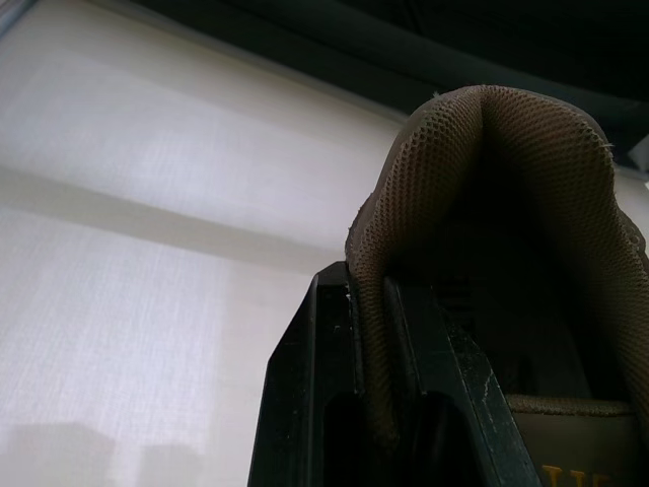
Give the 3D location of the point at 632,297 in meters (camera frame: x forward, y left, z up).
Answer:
(0.083, -0.064, -0.012)

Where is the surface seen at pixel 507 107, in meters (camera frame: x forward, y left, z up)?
(0.082, -0.038, 0.028)

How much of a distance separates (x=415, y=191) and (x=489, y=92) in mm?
29

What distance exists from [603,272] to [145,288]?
15.83 inches

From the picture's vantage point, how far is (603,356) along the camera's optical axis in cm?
9.1

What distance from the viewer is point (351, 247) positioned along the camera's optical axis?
84mm

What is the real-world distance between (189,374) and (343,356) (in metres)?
0.348

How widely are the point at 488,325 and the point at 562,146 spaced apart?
4.4 cm

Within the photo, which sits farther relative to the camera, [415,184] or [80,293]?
[80,293]

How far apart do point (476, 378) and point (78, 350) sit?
382 mm

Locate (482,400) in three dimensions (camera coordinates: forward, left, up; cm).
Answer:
(6.0, -2.4, -2.4)

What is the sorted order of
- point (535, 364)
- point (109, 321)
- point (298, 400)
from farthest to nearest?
1. point (109, 321)
2. point (535, 364)
3. point (298, 400)

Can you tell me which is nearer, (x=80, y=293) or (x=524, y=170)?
(x=524, y=170)

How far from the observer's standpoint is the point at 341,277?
81 mm

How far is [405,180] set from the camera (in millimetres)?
78

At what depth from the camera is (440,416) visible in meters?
0.061

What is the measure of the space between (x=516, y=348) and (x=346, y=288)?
4.8cm

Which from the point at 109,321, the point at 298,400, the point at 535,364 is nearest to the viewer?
the point at 298,400

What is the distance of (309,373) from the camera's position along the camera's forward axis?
64 mm

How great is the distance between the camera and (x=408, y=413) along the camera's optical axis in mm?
63

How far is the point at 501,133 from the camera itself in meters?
0.084

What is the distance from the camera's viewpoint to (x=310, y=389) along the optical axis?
6.2 cm

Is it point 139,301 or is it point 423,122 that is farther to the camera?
point 139,301
